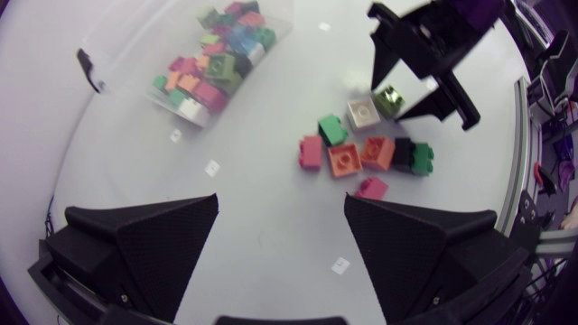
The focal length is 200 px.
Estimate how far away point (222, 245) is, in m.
0.228
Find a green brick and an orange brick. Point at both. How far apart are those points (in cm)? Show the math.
Green brick: pixel (334, 134), depth ≈ 21.1 cm
Orange brick: pixel (377, 150), depth ≈ 20.4 cm
Offset in the image plane ≈ 5.1 cm
Depth offset = 21.1 - 20.4 = 0.7 cm
Distance = sqrt(offset in the image plane^2 + depth offset^2) = sqrt(5.1^2 + 0.7^2) = 5.1 cm
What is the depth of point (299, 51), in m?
0.284
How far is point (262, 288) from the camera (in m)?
0.206
